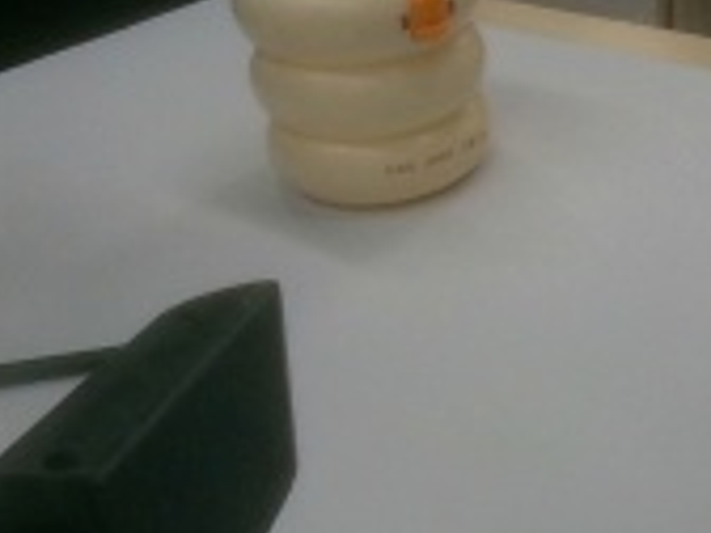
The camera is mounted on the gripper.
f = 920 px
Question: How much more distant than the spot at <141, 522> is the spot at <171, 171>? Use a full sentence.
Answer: The spot at <171, 171> sits deeper in the scene than the spot at <141, 522>, by 40 cm.

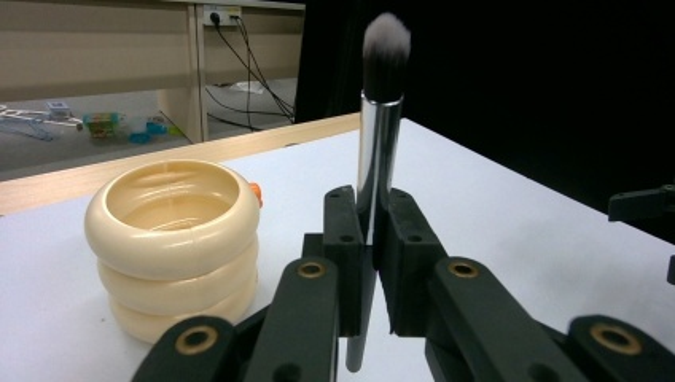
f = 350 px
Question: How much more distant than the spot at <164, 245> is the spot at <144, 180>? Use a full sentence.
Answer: The spot at <144, 180> sits deeper in the scene than the spot at <164, 245>, by 6 cm.

